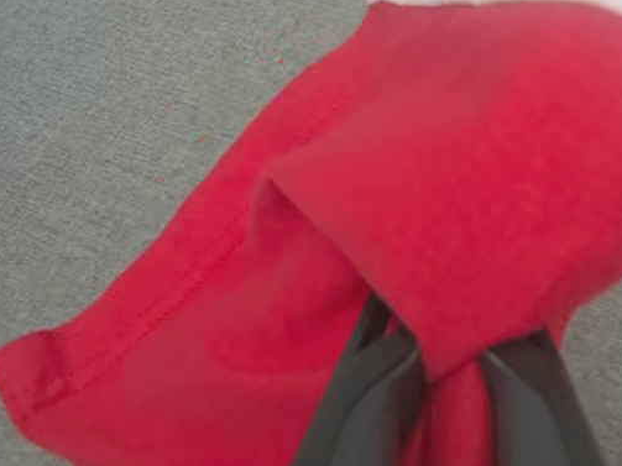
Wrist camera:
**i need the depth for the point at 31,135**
10.1 inches.

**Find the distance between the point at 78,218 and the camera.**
9.3 inches.

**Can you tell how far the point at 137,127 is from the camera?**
9.8 inches.

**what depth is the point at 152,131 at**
9.7 inches.

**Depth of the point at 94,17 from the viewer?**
11.2 inches.

